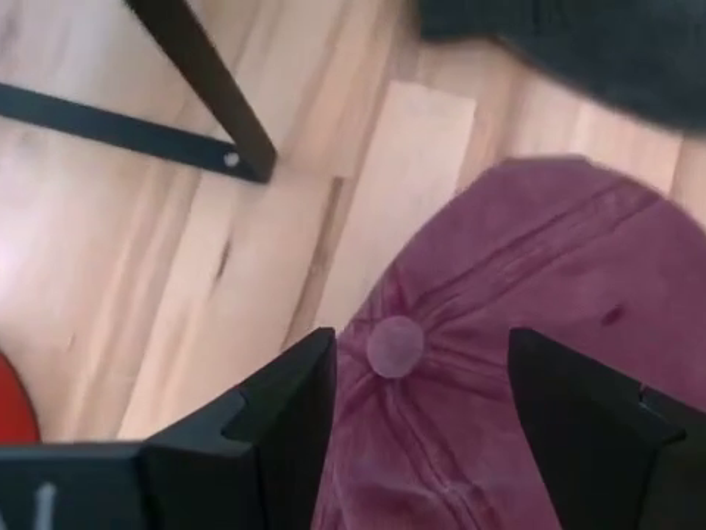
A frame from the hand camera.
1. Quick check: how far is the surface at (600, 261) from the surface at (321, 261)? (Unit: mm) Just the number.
115
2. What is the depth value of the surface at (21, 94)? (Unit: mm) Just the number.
235
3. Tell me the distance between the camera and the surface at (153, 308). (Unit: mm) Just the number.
214
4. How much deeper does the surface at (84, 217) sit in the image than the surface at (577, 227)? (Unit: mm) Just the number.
86
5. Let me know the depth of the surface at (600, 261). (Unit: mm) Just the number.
136
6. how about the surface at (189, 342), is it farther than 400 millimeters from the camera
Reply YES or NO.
NO
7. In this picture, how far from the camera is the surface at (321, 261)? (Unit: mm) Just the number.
211
